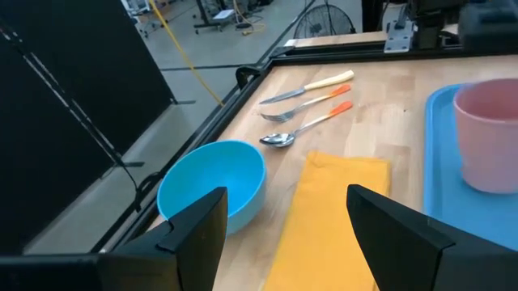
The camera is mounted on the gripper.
Operator: Would it be wrong to say the gripper is to the left of the pink cup in the wrist camera image? Format: JSON
Robot: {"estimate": "no"}
Operator: If you covered the left half of this photo with your hand, would most of the pink cup still be visible? Format: JSON
Robot: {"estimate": "yes"}
